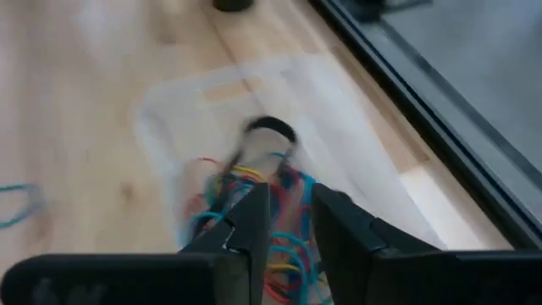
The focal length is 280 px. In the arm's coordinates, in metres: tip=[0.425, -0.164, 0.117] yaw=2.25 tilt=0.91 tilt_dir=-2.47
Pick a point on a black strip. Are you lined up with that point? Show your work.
Black strip: pixel (495, 200)
Where the gripper would land, going straight down: (282, 252)
Gap right in the image: about 0.183 m
Gap up in the image: about 0.044 m
Image right, in the arm's axes = (cos(yaw), sin(yaw)) = (cos(2.25), sin(2.25)) = (-0.628, 0.778)
Image up, in the arm's axes = (-sin(yaw), cos(yaw)) = (-0.778, -0.628)
Move = gap right * image right + gap up * image up = 0.183 * (-0.628, 0.778) + 0.044 * (-0.778, -0.628) = (-0.149, 0.115) m
New position = tip + move = (0.425, -0.164) + (-0.149, 0.115) = (0.276, -0.049) m
Length of the move = sqrt((-0.149)^2 + 0.115^2) = 0.188 m
Lined up (within 0.02 m)? 0.188 >= 0.02, so no
